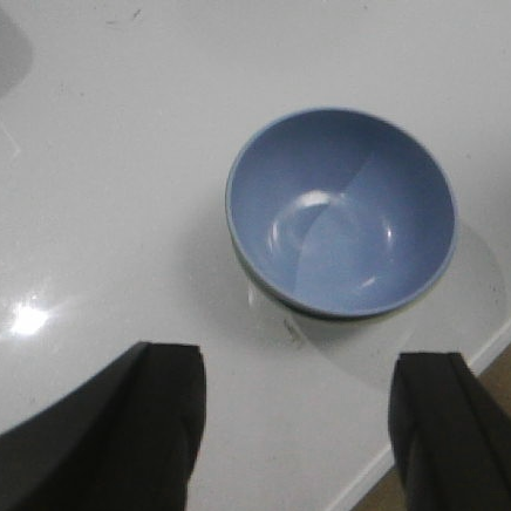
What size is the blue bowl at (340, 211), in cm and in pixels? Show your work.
Physical size ≈ 13.3 cm
Edge pixels: (225, 213), (456, 213)
Size in pixels = 456 - 225 = 231 px
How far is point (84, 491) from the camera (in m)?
0.079
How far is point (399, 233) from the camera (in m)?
0.372
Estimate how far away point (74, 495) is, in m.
0.076
